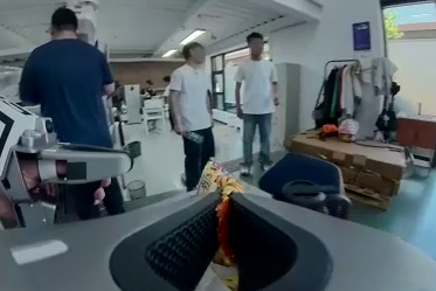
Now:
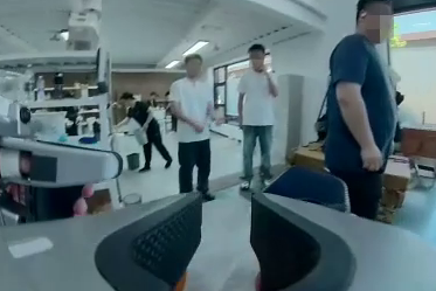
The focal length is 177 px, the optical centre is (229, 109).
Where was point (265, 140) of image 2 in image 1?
[265, 128]
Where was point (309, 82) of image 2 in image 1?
[306, 71]
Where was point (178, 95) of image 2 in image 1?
[177, 84]
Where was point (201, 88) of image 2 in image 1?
[200, 77]
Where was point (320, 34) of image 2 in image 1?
[317, 23]
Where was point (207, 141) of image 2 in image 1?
[208, 130]
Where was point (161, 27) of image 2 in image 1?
[157, 17]
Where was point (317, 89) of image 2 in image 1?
[314, 78]
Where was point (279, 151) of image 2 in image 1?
[278, 138]
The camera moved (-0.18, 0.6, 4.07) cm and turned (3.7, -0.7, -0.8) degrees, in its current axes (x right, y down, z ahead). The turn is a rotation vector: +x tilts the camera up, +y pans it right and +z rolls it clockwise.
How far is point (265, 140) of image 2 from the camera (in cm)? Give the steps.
In image 1: (265, 128)
Lens distortion: small
With the camera's turn undone = (265, 128) rotated by (-3.7, 0.7, 0.8) degrees = (267, 140)
Disparity in x = 267 - 265 = 2 px, too small to triangulate
Estimated depth ≈ 203.8 cm
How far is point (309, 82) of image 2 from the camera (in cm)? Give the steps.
In image 1: (306, 71)
Lens distortion: too large to triangulate
Estimated depth ≈ 321.0 cm
